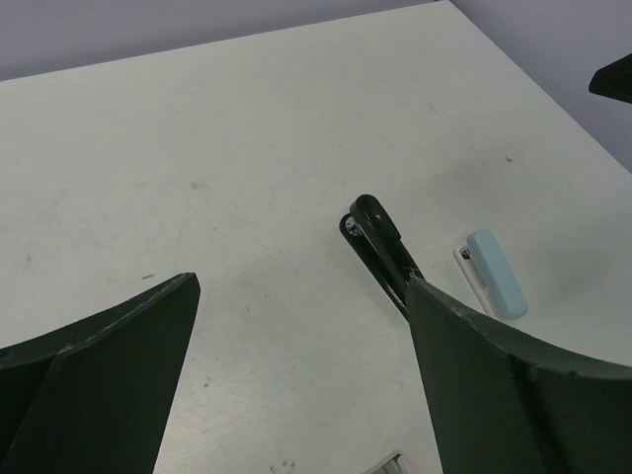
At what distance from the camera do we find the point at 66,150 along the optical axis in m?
0.476

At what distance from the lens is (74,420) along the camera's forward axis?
75 millimetres

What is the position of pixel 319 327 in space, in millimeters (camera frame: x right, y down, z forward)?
(6, 91, 414)

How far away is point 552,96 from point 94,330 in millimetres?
834

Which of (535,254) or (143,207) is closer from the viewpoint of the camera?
(143,207)

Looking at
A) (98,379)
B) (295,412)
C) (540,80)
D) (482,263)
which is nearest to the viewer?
(98,379)

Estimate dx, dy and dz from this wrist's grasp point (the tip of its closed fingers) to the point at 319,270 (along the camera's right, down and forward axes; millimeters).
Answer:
(11, 16, 297)

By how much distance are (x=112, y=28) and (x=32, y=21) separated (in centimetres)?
9.2

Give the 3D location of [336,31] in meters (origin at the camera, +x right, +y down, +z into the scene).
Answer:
(0.039, -0.368, 0.675)

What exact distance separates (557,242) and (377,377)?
319mm

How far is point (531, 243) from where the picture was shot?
509mm

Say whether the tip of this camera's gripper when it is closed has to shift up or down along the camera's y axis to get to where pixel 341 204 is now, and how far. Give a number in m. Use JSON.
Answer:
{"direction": "up", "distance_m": 0.063}

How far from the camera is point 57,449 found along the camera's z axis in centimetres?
7.2

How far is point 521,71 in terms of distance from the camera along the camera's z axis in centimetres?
69.8

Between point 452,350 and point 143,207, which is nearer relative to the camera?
point 452,350

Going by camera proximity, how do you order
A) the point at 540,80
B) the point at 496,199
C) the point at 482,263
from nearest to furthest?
the point at 482,263, the point at 496,199, the point at 540,80

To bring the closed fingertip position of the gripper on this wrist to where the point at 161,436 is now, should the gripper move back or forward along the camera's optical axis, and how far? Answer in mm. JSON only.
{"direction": "back", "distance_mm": 32}

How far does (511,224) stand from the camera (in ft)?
1.703

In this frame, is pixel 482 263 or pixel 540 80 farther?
pixel 540 80

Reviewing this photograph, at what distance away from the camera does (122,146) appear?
0.492m

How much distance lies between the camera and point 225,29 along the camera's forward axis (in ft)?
2.034

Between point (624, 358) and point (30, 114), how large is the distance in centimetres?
79.0

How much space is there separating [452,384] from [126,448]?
84 millimetres

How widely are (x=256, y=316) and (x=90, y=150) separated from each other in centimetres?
30.0

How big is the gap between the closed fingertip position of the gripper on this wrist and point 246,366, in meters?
0.265

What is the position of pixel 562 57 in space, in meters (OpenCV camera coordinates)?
(0.432, -0.319, 0.667)

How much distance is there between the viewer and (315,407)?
37.5 cm
